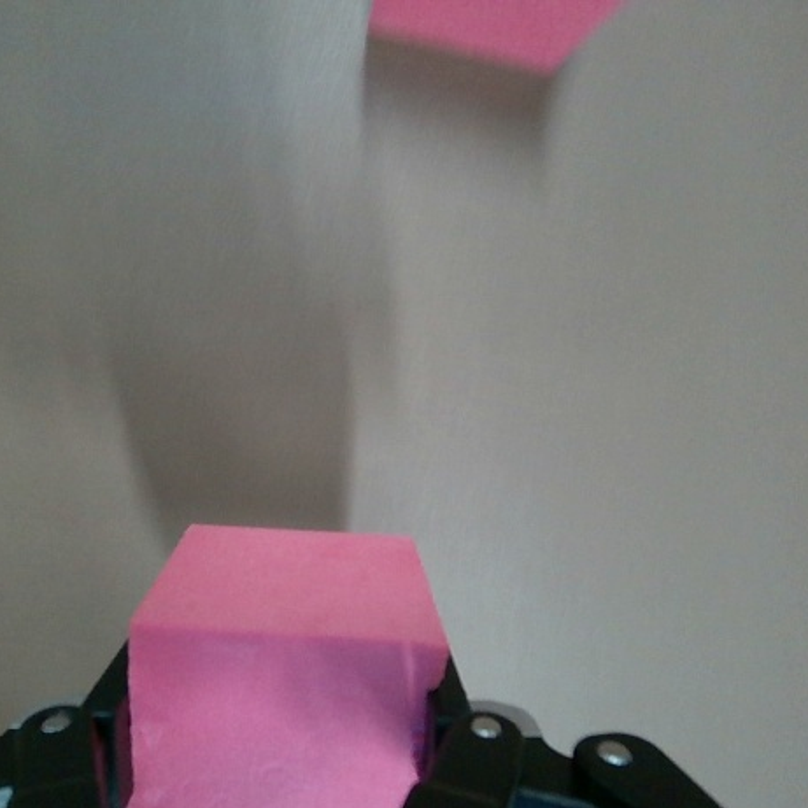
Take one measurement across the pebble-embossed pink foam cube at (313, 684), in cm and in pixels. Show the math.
Actual size ~ 5.7 cm
Edges: (130, 683), (435, 686)
Size in the image = sqrt((435 - 130)**2 + (686 - 683)**2) = 305 px
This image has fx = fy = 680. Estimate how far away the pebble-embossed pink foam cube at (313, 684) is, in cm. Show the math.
Depth = focal length * actual size / size in the image = 680 * 5.7 / 305 = 12.7 cm
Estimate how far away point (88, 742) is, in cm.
10.8
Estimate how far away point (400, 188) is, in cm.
22.0
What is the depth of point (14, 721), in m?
0.25
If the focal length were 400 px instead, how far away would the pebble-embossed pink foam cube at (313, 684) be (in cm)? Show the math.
Depth = focal length * actual size / size in the image = 400 * 5.7 / 305 = 7.5 cm
